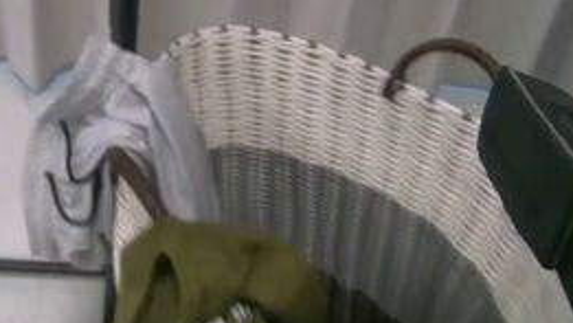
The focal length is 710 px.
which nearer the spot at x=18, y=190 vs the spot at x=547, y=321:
the spot at x=547, y=321
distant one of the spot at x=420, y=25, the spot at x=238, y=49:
the spot at x=420, y=25
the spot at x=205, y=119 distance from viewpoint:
80.5 centimetres
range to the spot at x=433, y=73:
149.3 centimetres
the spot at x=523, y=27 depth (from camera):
150.7 centimetres
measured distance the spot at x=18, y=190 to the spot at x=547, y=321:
82.9 centimetres
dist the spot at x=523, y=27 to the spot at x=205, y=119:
92.6 centimetres
